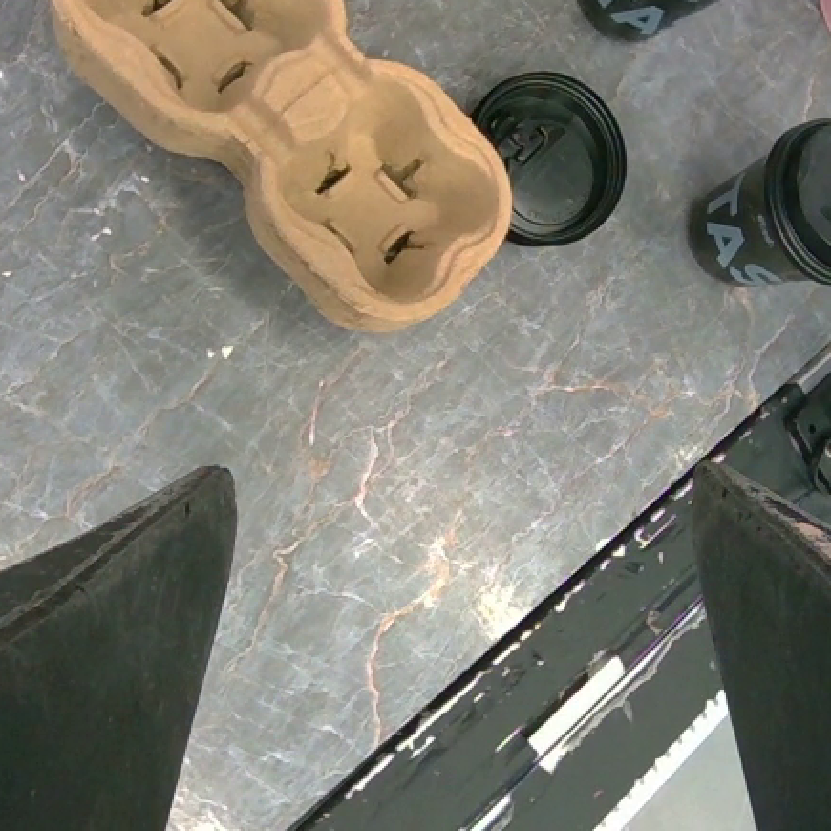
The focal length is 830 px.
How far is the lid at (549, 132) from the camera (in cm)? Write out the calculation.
Actual size ≈ 9.1 cm
Edges: (532, 73), (579, 237)
Apparent size = √((579 - 532)² + (237 - 73)²) = 171 px
Distance from the camera = focal length × actual size / apparent size = 830 × 9.1 / 171 = 44.2 cm
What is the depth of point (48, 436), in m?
0.374
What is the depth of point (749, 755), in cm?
11.7
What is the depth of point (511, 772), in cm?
44.5
